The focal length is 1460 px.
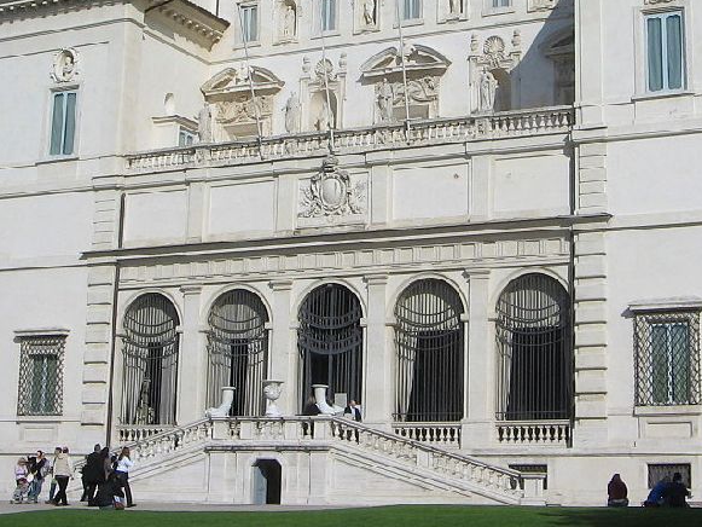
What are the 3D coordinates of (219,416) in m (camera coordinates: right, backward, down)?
(-3.40, -38.07, 3.94)

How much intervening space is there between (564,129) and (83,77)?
1593 cm

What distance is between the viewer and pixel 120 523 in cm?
2560

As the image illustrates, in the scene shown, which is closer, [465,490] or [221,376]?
[465,490]

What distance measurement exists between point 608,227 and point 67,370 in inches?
664

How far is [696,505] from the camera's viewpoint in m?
33.2

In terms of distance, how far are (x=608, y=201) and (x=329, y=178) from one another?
27.4ft

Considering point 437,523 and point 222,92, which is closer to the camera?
point 437,523

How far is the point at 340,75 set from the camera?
46286 millimetres

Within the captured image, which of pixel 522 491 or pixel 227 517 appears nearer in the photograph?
pixel 227 517

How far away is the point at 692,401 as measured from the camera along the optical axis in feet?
114

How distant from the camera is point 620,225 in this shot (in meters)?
36.3

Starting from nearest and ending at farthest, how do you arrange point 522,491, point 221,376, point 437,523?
point 437,523, point 522,491, point 221,376

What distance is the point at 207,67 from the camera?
48532mm

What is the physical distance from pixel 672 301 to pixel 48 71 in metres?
21.6

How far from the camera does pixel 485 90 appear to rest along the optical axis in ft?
142

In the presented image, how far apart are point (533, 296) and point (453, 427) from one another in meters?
3.96

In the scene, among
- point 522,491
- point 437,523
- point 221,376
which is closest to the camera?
point 437,523

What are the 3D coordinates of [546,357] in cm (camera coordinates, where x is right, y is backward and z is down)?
(504, -3741, 241)

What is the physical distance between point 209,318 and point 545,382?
10.4 m

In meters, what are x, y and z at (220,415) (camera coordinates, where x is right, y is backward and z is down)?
(-3.38, -38.26, 3.93)

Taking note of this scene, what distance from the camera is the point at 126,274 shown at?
143 ft

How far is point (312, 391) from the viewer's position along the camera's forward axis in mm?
40627
